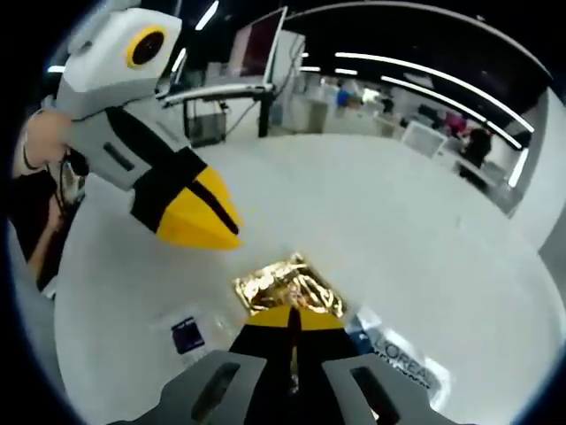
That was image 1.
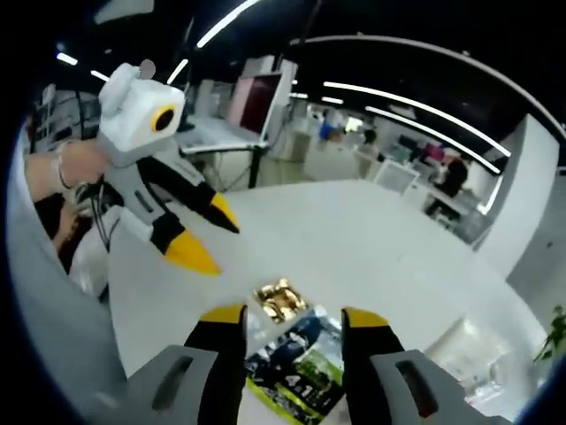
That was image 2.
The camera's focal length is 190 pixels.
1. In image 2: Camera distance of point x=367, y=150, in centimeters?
The depth is 261.6 centimetres.
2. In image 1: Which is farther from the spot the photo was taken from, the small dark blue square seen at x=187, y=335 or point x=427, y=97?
Point x=427, y=97 is farther.
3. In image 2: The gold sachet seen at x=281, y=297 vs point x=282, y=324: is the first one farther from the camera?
yes
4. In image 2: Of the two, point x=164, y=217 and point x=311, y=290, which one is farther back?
Point x=311, y=290.
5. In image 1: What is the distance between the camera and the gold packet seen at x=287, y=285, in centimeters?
Its depth is about 13.7 centimetres.
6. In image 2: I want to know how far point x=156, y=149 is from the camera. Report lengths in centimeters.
Around 13.8 centimetres.
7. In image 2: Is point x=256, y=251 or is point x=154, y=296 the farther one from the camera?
The farther one is point x=256, y=251.
